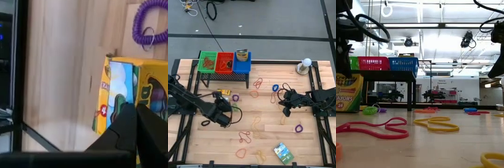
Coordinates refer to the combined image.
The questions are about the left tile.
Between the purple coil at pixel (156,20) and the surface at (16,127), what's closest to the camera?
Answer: The purple coil at pixel (156,20).
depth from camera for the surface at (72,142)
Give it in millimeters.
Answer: Approx. 313 millimeters.
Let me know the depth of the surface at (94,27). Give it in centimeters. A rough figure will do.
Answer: Approx. 26 centimeters.
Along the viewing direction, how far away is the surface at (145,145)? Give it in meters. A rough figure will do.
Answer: Approx. 0.07 meters.
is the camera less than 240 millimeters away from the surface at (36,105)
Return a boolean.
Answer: False
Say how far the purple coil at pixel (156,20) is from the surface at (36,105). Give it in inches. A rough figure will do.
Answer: Approx. 11 inches.
